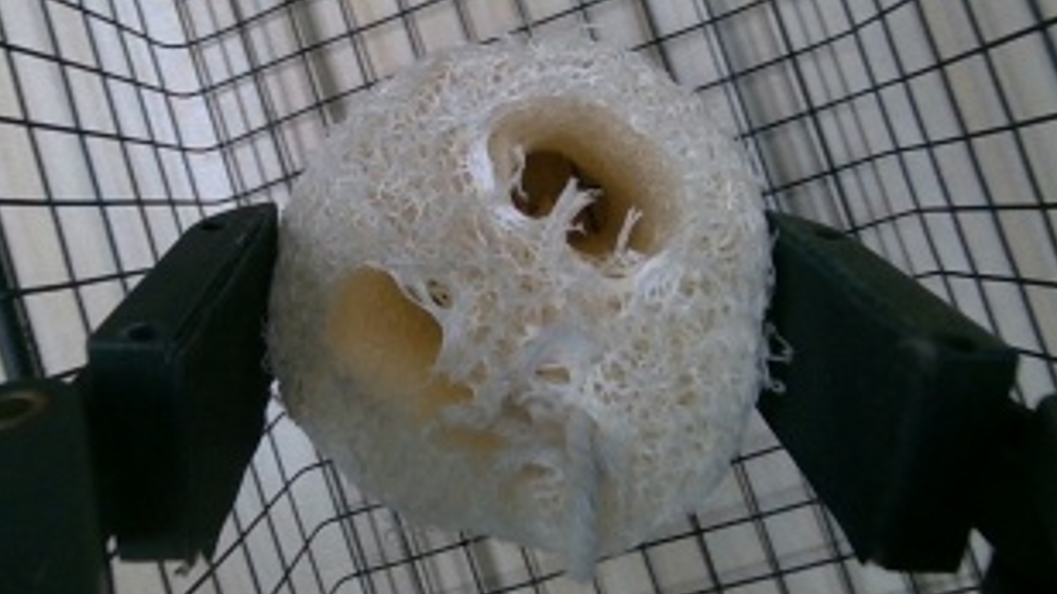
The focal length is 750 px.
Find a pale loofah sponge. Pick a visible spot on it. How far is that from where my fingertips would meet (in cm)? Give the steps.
Where the fingertips would meet: pixel (493, 242), depth ≈ 11.2 cm
Pale loofah sponge: pixel (523, 276), depth ≈ 7.8 cm
Ahead = object depth − fingertip depth = 7.8 − 11.2 = -3.4 cm
Right of the fingertips ≈ 0.0 cm
Down from the fingertips ≈ 0.2 cm
Total distance = √(ahead² + right² + down²) = √((-3.4)² + 0.0² + 0.2²) = 3.4 cm
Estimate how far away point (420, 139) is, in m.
0.082
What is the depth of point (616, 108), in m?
0.082
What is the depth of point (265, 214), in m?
0.094
